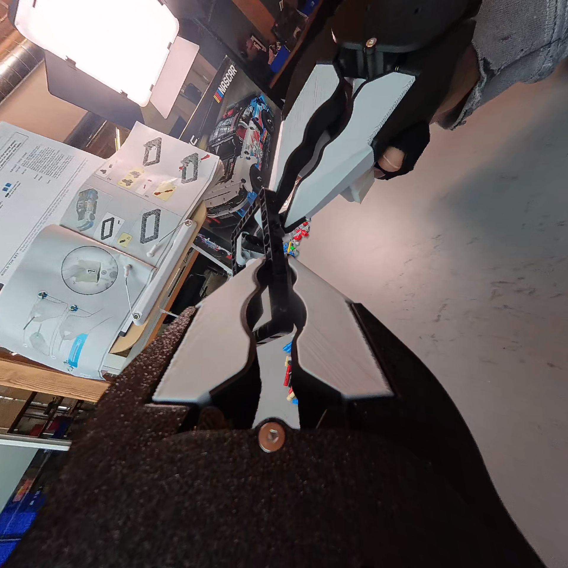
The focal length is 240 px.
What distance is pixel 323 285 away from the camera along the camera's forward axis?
0.356 ft

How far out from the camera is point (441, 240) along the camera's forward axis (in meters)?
0.208

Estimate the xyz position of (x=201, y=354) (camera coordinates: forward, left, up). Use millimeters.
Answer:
(75, 26, -22)

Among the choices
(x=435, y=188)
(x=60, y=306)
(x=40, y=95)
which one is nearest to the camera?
(x=435, y=188)

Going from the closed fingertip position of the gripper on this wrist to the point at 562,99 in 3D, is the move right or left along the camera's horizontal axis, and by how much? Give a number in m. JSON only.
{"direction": "right", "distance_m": 0.212}

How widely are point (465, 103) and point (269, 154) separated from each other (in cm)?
55.2

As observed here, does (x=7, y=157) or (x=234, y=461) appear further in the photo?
(x=7, y=157)

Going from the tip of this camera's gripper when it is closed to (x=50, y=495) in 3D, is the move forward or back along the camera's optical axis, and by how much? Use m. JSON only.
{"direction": "back", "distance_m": 0.106}

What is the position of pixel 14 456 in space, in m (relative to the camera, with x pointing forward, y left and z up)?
(2.713, 3.070, -1.959)

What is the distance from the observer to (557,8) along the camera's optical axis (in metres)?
0.139

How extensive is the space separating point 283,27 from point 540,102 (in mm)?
3342

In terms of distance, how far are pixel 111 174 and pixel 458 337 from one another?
0.590m

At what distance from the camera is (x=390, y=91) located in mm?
128

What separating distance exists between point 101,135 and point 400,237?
152.41 inches

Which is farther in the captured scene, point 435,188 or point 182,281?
point 182,281

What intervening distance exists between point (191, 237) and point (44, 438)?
4238mm

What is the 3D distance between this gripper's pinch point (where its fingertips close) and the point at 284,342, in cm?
19.5

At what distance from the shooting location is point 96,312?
407 mm

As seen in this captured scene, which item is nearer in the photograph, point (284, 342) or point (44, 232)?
point (284, 342)

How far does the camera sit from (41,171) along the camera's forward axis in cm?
45.7

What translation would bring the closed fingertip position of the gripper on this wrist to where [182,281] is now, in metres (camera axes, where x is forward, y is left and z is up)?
(1.478, 0.695, 0.005)

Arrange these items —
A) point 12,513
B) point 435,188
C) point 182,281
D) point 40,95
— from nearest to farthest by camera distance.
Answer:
1. point 435,188
2. point 182,281
3. point 40,95
4. point 12,513

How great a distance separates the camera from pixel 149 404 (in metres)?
0.062

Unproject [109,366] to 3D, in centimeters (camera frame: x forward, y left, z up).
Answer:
(47.1, 34.4, -16.3)

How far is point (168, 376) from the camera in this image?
6.8 centimetres

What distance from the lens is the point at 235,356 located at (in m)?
0.075

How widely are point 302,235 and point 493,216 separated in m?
0.266
